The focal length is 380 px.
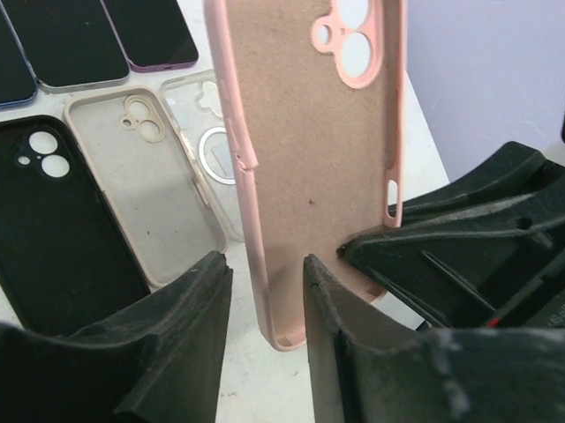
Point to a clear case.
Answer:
[209,141]

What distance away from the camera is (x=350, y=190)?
0.162 meters

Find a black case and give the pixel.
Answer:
[28,211]

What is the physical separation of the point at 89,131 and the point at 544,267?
292mm

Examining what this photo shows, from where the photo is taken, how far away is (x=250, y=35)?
4.66 inches

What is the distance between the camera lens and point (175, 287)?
10.3 cm

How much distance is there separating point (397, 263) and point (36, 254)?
21.6 centimetres

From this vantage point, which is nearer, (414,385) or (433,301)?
(414,385)

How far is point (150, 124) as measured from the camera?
308mm

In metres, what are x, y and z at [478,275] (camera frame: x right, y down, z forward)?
(0.094, 0.031, 0.183)

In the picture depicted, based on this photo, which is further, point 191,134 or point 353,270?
point 191,134

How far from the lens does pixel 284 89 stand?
131mm

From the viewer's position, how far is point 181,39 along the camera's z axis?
342 millimetres

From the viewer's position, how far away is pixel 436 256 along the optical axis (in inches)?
7.02

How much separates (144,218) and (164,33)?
0.168 m

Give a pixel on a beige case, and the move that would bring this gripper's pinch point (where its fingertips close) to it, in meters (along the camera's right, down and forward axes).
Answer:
(143, 175), offset (-0.100, -0.046, 0.144)

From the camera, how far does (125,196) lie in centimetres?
28.1

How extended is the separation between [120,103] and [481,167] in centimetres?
25.8

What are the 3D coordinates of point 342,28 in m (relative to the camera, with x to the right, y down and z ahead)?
(0.021, -0.065, 0.136)

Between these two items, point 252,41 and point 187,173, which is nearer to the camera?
point 252,41
